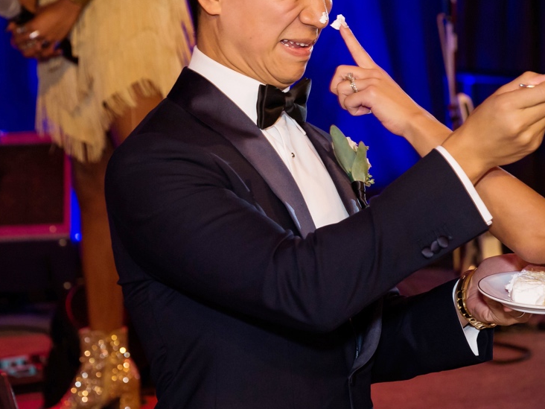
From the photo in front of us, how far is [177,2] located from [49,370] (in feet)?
4.94

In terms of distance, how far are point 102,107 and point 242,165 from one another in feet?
6.39

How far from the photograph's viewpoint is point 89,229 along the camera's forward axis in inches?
138

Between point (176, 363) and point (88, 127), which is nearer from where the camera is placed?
point (176, 363)

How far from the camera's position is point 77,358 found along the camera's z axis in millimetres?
3755

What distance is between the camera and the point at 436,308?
70.0 inches

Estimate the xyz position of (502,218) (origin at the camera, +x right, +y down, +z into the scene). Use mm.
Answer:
(384, 24, 1597)

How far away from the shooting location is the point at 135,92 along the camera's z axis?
331 cm

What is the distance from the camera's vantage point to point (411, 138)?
157cm

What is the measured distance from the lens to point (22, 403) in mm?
4007

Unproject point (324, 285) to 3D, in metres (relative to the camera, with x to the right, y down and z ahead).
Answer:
(0.07, 0.11, 1.26)

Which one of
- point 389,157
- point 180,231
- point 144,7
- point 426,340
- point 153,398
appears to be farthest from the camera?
point 389,157

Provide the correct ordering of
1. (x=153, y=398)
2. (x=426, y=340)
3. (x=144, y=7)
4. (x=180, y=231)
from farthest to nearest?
(x=153, y=398) > (x=144, y=7) > (x=426, y=340) > (x=180, y=231)

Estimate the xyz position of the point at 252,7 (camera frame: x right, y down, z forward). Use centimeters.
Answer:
(-3, -33, 160)

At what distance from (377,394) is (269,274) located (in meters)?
2.78

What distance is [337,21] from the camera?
64.3 inches

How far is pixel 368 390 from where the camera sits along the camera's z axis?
5.20ft

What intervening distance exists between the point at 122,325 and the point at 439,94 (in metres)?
3.69

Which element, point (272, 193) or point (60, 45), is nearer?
point (272, 193)

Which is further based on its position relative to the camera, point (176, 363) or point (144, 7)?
point (144, 7)

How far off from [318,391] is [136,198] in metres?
0.41

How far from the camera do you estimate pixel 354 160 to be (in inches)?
65.7

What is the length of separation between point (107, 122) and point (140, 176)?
78.0 inches
